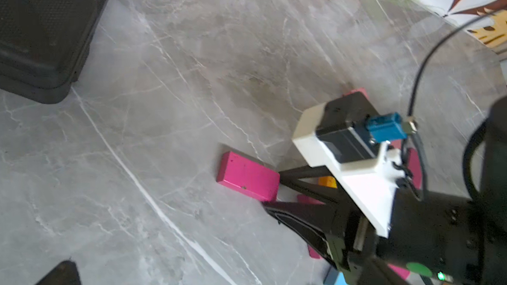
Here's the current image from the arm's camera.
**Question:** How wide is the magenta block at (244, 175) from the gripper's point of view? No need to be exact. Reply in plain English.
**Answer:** For the magenta block at (244, 175), the width is 0.03 m.

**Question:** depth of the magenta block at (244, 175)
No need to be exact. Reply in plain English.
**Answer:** Measured from the camera, the magenta block at (244, 175) is 0.27 m away.

